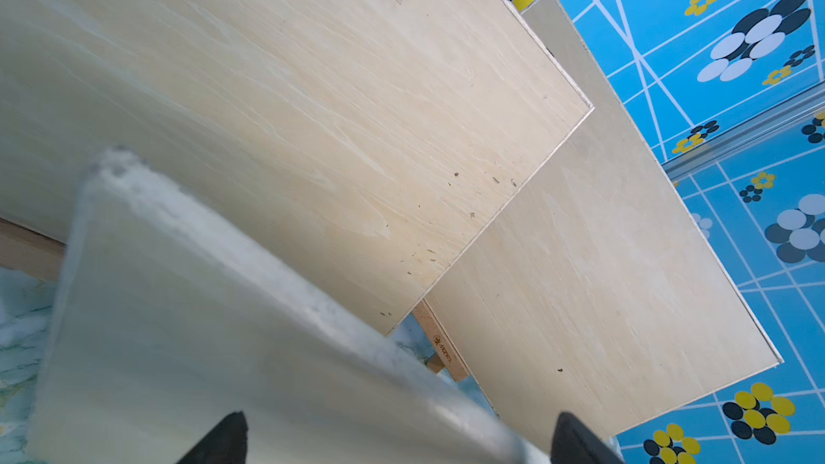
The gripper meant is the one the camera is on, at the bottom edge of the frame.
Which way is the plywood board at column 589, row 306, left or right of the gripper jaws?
right
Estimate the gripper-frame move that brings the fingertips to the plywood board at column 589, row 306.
230 mm to the right, then 173 mm down, then 272 mm forward
